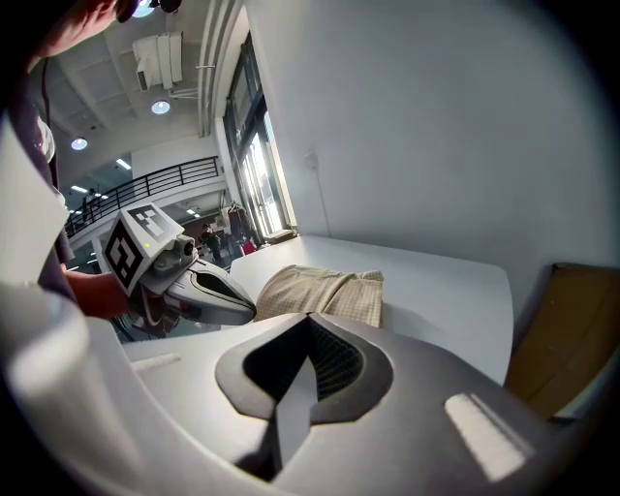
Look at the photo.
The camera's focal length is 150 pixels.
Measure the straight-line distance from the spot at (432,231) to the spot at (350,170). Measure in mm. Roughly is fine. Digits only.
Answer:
464
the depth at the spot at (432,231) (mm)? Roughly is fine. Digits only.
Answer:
464
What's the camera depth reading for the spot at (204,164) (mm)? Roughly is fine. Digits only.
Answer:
4081
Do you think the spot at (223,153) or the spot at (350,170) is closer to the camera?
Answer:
spot at (350,170)
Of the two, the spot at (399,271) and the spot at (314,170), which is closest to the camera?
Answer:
spot at (399,271)
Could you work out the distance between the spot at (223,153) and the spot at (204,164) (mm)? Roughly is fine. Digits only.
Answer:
1176
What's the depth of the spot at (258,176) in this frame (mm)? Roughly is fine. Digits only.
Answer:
2510
